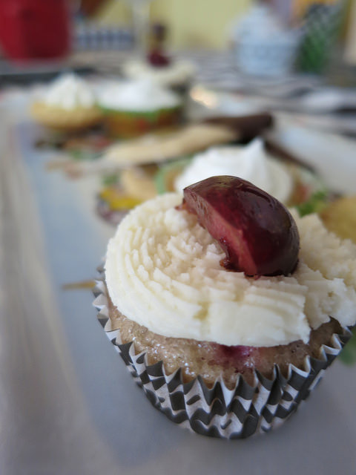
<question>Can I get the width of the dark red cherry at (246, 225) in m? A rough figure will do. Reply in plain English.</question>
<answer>To fit around the dark red cherry at (246, 225), the fingers should spread 0.02 m.</answer>
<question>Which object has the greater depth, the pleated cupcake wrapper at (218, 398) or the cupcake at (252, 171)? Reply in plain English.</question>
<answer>Of the pair the pleated cupcake wrapper at (218, 398) and the cupcake at (252, 171), the one farther out is the cupcake.</answer>
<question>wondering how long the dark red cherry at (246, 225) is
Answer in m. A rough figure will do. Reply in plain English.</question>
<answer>The longest side of the dark red cherry at (246, 225) is approximately 0.03 m.</answer>
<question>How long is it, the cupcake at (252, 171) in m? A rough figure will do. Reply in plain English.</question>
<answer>The span of the cupcake at (252, 171) along its longest direction is 0.06 m.</answer>
